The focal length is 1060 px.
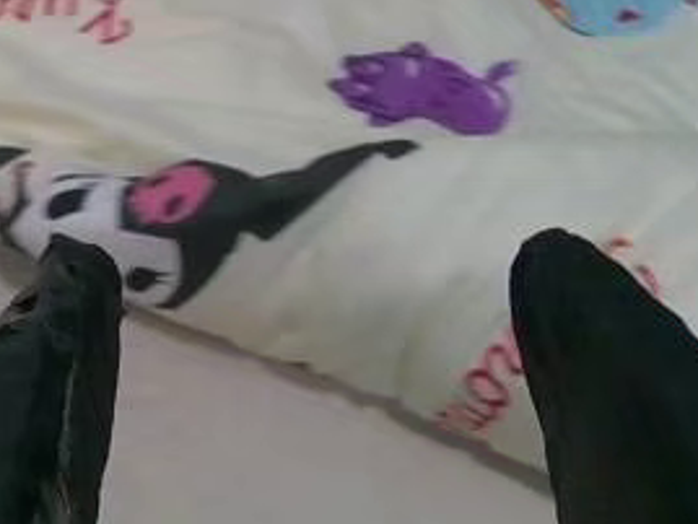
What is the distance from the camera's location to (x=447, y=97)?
0.63 meters

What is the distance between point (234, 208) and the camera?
489 mm

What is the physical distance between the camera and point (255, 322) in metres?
0.51

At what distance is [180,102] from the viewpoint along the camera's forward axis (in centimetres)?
59.4

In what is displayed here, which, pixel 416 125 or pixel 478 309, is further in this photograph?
pixel 416 125

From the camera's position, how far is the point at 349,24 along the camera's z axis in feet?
2.19

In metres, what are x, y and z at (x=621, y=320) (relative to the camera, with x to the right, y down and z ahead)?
(0.023, 0.005, 0.095)

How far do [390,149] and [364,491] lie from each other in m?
0.16

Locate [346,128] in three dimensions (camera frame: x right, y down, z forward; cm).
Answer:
(-0.3, -7.5, 59.8)

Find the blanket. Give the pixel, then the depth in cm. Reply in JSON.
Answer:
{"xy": [403, 81], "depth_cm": 63.6}

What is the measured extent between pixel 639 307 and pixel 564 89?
0.57 meters

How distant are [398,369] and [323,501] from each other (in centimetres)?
6.9

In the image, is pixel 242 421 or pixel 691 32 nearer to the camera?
pixel 242 421

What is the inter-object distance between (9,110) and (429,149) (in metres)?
0.24

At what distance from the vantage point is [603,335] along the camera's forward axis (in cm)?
9.4

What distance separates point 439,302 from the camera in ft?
1.55

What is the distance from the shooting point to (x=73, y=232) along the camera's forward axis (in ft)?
1.65
